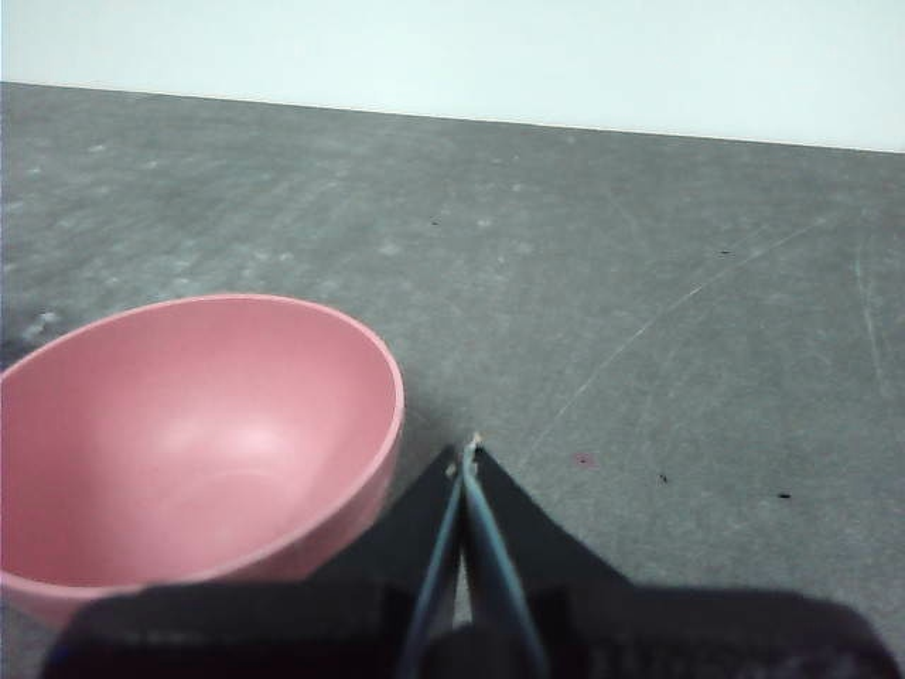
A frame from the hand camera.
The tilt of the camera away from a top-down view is 54°.
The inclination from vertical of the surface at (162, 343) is 19°.
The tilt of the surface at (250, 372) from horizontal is 67°.
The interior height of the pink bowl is 0.076 m.
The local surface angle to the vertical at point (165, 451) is 36°.
